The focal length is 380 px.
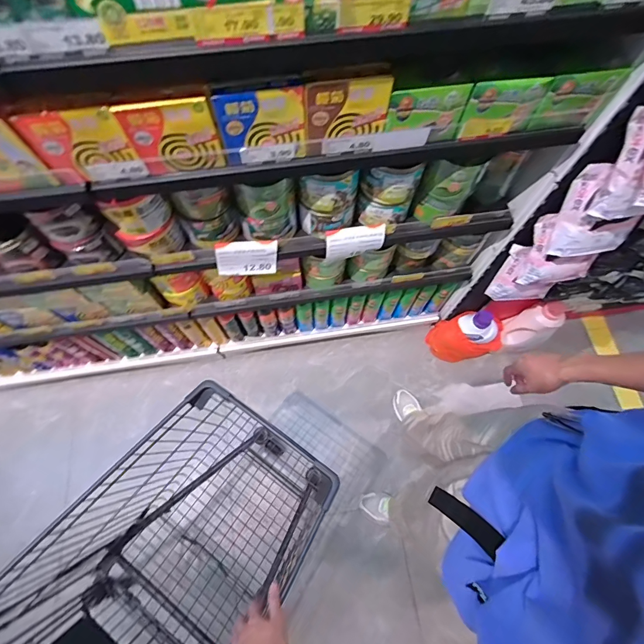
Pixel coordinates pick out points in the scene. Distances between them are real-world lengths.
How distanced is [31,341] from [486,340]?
1.549 metres

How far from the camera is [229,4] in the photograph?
1.467 feet

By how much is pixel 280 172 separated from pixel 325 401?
1.068 meters

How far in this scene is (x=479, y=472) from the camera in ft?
1.924

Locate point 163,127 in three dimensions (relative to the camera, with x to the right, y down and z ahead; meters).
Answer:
(-0.240, -0.294, 0.572)

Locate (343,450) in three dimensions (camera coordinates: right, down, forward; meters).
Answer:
(0.087, 0.508, 1.493)

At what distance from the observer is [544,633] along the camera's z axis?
336 millimetres

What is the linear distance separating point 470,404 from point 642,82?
3.936 ft

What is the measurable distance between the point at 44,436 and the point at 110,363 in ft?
1.551

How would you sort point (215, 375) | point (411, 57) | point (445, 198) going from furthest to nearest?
point (215, 375) → point (445, 198) → point (411, 57)

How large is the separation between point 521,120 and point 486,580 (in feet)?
2.397

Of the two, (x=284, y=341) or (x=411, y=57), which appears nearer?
(x=411, y=57)

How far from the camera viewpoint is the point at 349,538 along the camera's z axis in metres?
1.385

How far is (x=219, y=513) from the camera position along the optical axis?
39.84 inches

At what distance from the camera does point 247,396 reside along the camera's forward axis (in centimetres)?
161.5

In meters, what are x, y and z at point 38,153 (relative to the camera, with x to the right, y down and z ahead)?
(-0.434, -0.259, 0.579)

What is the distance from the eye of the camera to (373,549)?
53.97 inches

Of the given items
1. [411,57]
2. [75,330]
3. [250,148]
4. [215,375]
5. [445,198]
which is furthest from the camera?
[215,375]

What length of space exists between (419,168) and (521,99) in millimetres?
202

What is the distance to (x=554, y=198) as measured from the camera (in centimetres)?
84.5

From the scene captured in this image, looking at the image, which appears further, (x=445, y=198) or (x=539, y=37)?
(x=445, y=198)

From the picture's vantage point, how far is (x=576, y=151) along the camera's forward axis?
2.536 feet

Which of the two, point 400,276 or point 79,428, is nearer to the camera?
point 400,276
